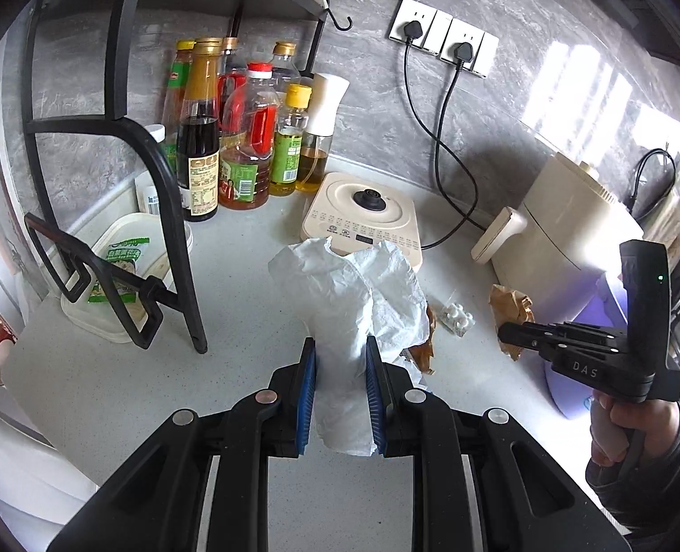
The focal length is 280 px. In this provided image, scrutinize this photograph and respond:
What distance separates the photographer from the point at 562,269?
1.017ft

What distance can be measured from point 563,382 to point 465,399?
17.3 cm

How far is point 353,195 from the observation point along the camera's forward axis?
17.66 inches

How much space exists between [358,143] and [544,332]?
44.0 cm

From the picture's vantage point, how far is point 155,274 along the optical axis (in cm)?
24.9

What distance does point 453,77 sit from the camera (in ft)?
1.152

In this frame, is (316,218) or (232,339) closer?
(232,339)

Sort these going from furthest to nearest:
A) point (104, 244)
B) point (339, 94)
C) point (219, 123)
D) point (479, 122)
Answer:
point (479, 122)
point (339, 94)
point (219, 123)
point (104, 244)

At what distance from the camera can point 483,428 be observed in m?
0.061

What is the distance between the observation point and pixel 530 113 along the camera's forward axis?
1.160ft

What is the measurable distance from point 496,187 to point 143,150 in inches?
22.63

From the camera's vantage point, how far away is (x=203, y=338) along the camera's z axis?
0.215 m

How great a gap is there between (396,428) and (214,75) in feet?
1.182

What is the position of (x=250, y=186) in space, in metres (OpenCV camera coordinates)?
(-0.128, -0.129, 0.366)

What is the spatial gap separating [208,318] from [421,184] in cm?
45.0

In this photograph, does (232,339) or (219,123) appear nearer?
(232,339)

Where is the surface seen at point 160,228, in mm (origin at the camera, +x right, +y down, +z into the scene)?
(-233, -61, 299)

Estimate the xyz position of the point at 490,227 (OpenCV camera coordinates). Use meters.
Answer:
(0.247, -0.079, 0.398)

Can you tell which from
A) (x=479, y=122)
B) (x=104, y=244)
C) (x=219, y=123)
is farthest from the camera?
(x=479, y=122)

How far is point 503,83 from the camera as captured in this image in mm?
333

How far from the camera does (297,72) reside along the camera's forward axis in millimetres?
348

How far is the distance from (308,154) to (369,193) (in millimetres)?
122

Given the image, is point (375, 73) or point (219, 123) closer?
point (219, 123)
